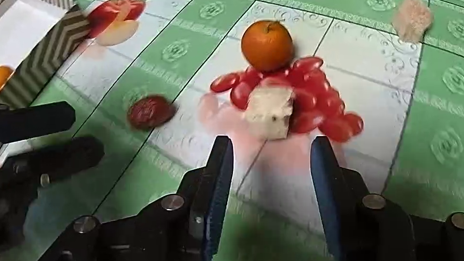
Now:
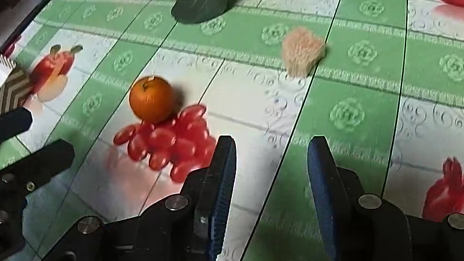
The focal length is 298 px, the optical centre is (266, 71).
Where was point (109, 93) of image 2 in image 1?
[198, 40]
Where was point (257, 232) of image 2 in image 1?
[390, 183]
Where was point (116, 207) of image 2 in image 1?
hidden
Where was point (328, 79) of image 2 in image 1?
[436, 47]
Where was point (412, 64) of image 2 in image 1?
out of view
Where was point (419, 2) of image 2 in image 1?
out of view
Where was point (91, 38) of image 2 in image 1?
out of view
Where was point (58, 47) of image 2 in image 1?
out of view
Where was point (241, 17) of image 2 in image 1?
out of view
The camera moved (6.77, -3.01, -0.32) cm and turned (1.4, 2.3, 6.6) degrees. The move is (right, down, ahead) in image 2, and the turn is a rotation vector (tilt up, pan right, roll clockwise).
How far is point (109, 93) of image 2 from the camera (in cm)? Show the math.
Same point in image 1: (198, 40)
Lens distortion: too large to triangulate
Depth ≈ 22.2 cm
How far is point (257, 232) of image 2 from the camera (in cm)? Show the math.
Same point in image 1: (390, 183)
Lens distortion: too large to triangulate
Depth ≈ 13.8 cm
